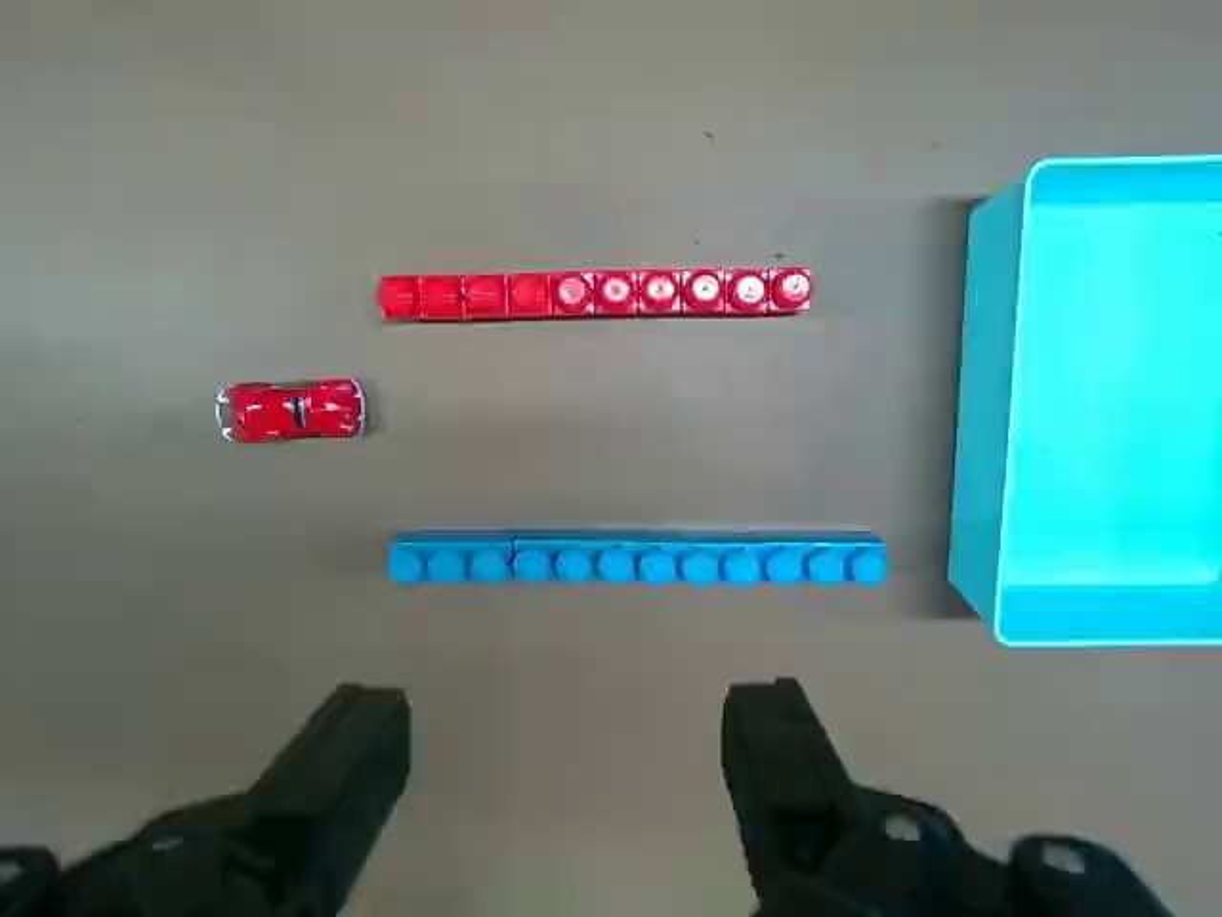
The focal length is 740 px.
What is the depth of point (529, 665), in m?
0.620
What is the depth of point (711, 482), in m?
0.591
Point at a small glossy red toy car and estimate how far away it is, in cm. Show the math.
Position in the image: (256, 411)
Edge pixels: (216, 414), (365, 407)
Size in the image = sqrt((365 - 216)^2 + (414 - 407)^2) = 149 px
Physical size: about 12.1 cm
Depth = focal length * physical size / size in the image = 740 * 12.1 / 149 = 60.1 cm
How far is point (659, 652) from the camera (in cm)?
61.6
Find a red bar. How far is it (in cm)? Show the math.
Position in the image: (655, 291)
Edge pixels: (378, 299), (812, 290)
Size in the image = sqrt((812 - 378)^2 + (299 - 290)^2) = 434 px
Physical size: about 30.4 cm
Depth = focal length * physical size / size in the image = 740 * 30.4 / 434 = 51.8 cm
